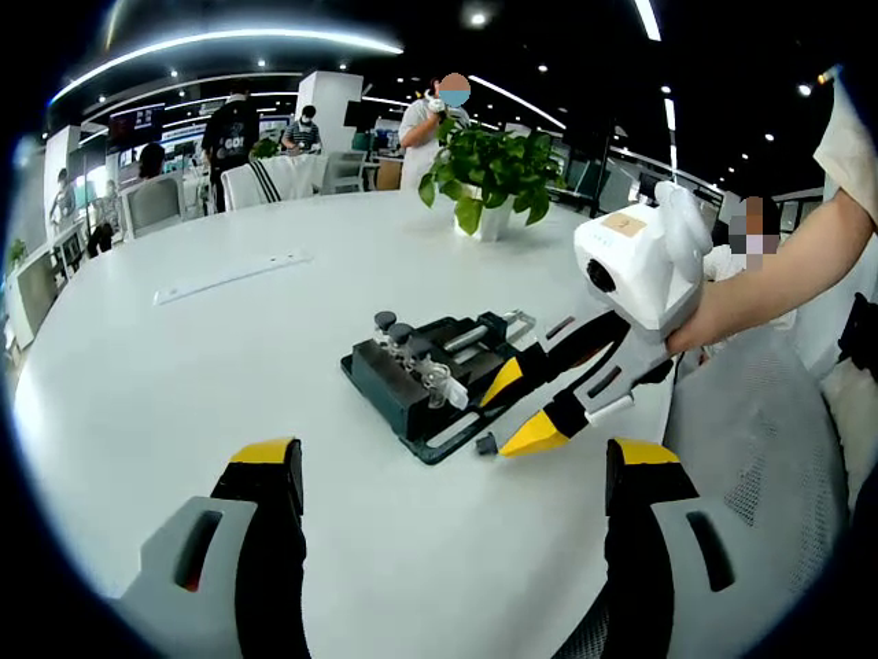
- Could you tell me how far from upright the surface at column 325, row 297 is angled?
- 90°
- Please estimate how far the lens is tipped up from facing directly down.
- 56°
